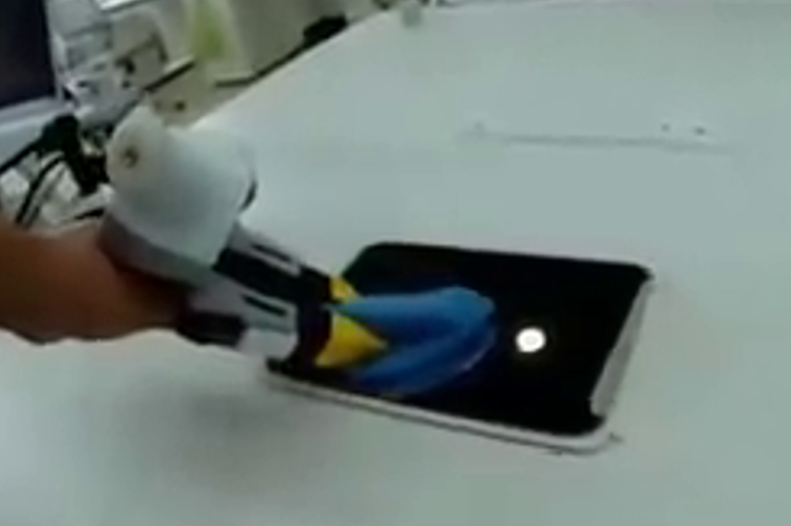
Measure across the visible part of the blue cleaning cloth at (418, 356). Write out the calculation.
Actual size ≈ 5.8 cm
Endpoints: (413, 294), (422, 391)
Size in the image = √((422 - 413)² + (391 - 294)²) = 97 px
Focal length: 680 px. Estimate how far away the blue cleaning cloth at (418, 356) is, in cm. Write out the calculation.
Depth = focal length × actual size / size in the image = 680 × 5.8 / 97 = 40.7 cm
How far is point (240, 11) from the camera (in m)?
3.958
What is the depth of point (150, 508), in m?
0.364
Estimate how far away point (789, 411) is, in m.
0.313
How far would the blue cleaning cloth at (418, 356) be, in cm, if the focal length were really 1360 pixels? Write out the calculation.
Depth = focal length × actual size / size in the image = 1360 × 5.8 / 97 = 81.3 cm
